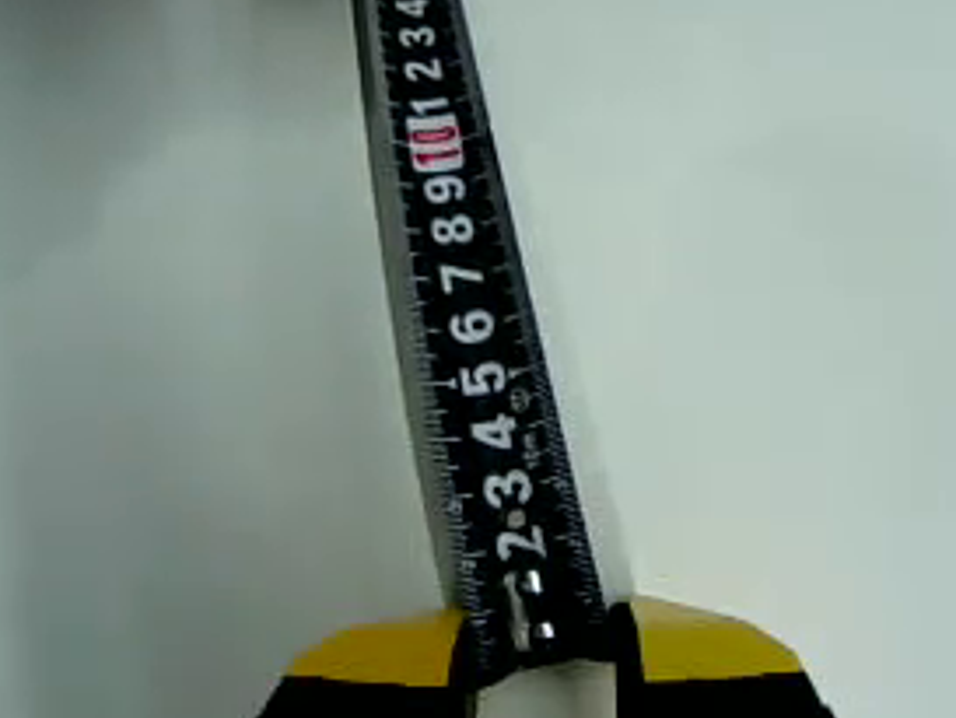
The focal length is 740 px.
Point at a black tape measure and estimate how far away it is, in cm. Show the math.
Pixel: (485, 415)
Edges: (398, 314), (524, 284)
Apparent size = √((524 - 398)² + (314 - 284)²) = 130 px
Real size ≈ 2.3 cm
Depth = focal length · real size / apparent size = 740 · 2.3 / 130 = 13.1 cm
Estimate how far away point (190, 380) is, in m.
0.144
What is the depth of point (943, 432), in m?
0.138
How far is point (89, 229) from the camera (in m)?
0.158
